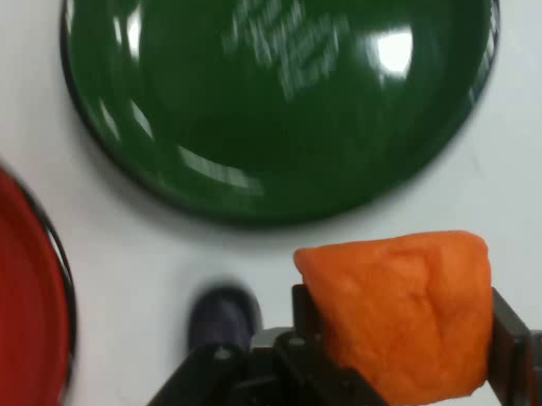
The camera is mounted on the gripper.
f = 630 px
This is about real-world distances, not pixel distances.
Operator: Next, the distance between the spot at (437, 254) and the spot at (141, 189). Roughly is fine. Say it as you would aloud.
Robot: two hundred twenty-three millimetres
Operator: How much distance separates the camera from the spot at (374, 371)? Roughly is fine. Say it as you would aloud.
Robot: one hundred forty-six millimetres
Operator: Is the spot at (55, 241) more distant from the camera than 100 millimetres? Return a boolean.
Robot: true
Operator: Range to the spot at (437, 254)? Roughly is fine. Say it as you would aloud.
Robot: one hundred fifty-three millimetres
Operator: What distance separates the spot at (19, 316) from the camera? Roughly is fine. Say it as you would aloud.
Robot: three hundred forty-three millimetres
